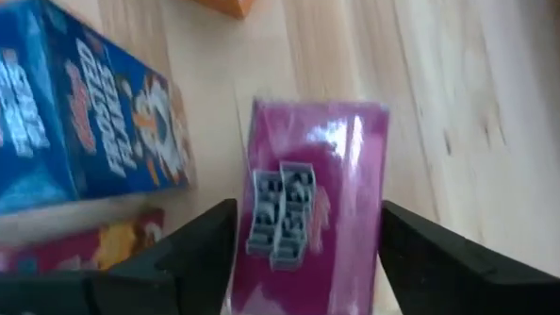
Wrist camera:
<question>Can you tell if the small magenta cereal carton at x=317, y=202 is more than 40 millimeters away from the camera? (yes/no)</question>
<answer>yes</answer>
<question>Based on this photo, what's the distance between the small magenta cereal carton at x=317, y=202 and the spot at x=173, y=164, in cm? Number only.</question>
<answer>11.1</answer>
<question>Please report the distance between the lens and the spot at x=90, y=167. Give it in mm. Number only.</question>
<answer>101</answer>
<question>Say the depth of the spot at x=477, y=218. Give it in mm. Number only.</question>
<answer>196</answer>
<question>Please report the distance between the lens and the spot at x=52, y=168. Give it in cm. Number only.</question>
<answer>9.2</answer>
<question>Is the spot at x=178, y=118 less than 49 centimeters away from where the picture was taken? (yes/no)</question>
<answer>yes</answer>
